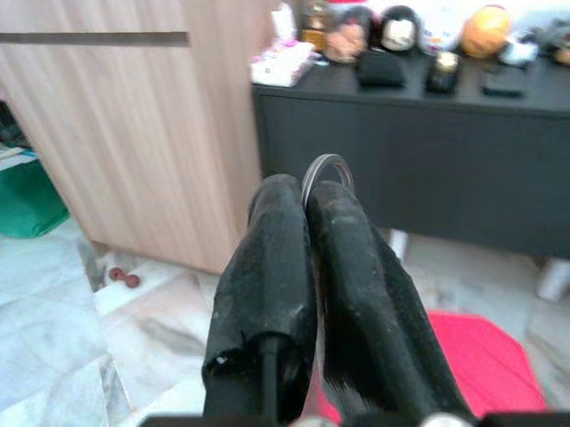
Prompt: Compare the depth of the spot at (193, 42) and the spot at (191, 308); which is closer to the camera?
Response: The spot at (193, 42)

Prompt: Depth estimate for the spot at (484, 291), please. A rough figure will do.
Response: 101 centimetres

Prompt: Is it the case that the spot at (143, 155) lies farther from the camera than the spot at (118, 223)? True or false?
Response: False

